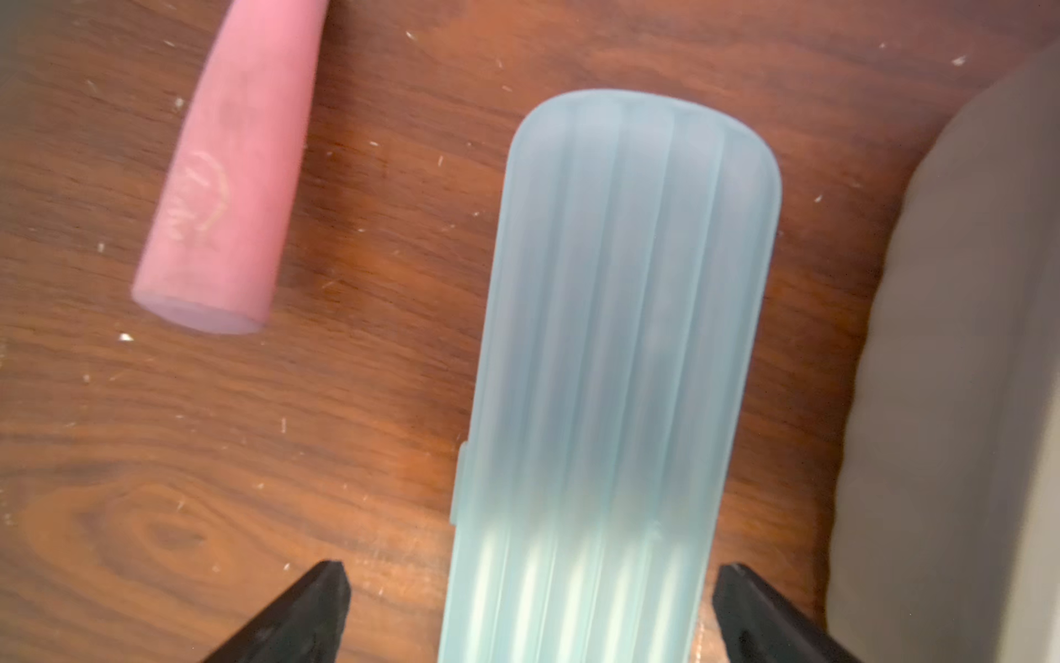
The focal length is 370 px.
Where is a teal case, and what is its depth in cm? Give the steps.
Location: (642, 201)
Edges: (479, 367), (738, 410)
Size in the image = √((738 - 479)² + (410 - 367)²) = 263 px
Physical size ≈ 8.3 cm
Distance = focal length × physical size / size in the image = 370 × 8.3 / 263 = 11.7 cm
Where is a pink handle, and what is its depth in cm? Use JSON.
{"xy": [204, 282], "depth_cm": 8.8}
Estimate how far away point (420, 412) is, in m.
0.13
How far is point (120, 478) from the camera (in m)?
0.13
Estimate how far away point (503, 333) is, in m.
0.12
